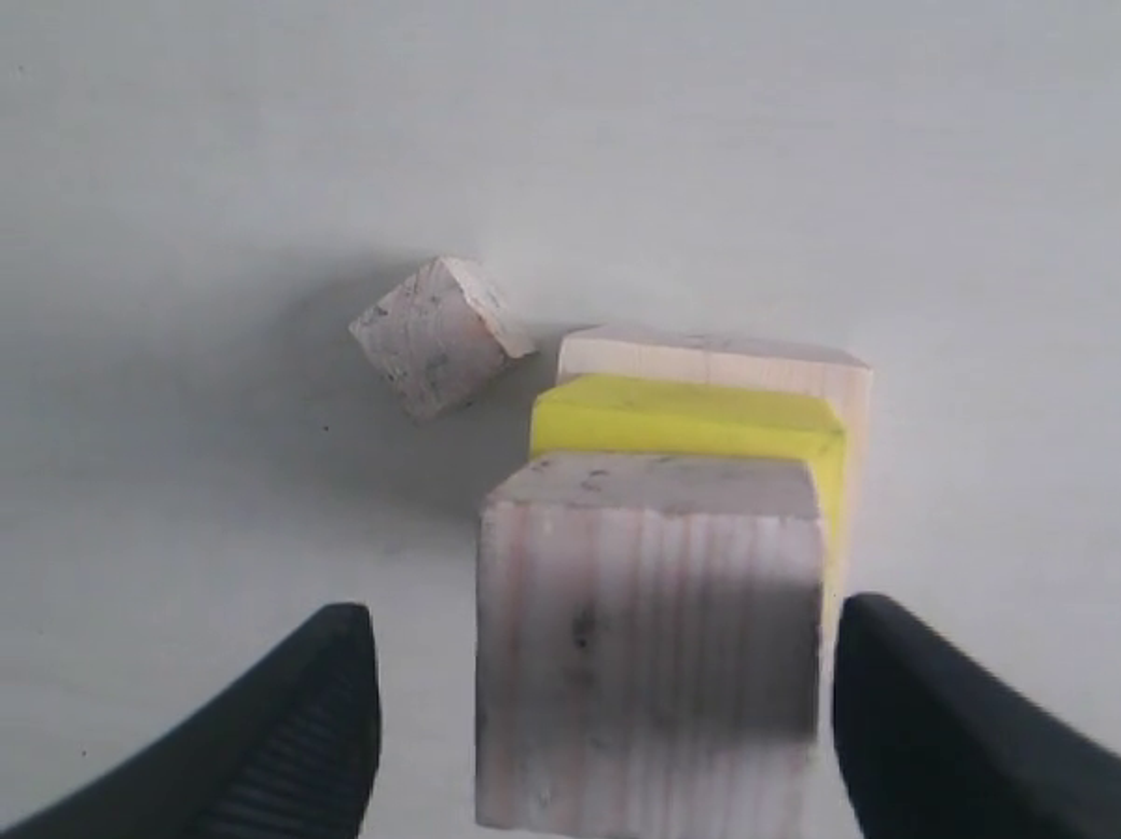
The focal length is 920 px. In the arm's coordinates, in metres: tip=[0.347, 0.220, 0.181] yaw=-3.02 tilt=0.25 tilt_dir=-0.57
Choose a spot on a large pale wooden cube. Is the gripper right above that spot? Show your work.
Large pale wooden cube: at (648, 582)
Where the gripper would land: (608, 658)
Gap right in the picture ~ 0.004 m
Gap up in the picture ~ 0.011 m
Picture right, in the arm's axes = (cos(yaw), sin(yaw)) = (cos(-3.02), sin(-3.02)) = (-0.993, -0.121)
Picture up, in the arm's axes = (-sin(yaw), cos(yaw)) = (0.121, -0.993)
Move = gap right * picture right + gap up * picture up = 0.004 * (-0.993, -0.121) + 0.011 * (0.121, -0.993) = (-0.003, -0.011) m
Goal = tip + move = (0.347, 0.220) + (-0.003, -0.011) = (0.344, 0.209) m
Length of the move = sqrt((-0.003)**2 + (-0.011)**2) = 0.011 m
Lined up (within 0.02 m)? 0.011 < 0.02, so yes
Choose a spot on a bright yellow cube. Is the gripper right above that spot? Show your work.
Bright yellow cube: at (620, 414)
Where the gripper would land: (608, 658)
Gap right in the picture ~ -0.008 m
Gap up in the picture ~ 0.021 m
Picture right, in the arm's axes = (cos(yaw), sin(yaw)) = (cos(-3.02), sin(-3.02)) = (-0.993, -0.121)
Picture up, in the arm's axes = (-sin(yaw), cos(yaw)) = (0.121, -0.993)
Move = gap right * picture right + gap up * picture up = -0.008 * (-0.993, -0.121) + 0.021 * (0.121, -0.993) = (0.010, -0.020) m
Goal = tip + move = (0.347, 0.220) + (0.010, -0.020) = (0.357, 0.200) m
Length of the move = sqrt(0.010**2 + (-0.020)**2) = 0.022 m
Lined up (within 0.02 m)? 0.022 >= 0.02, so no
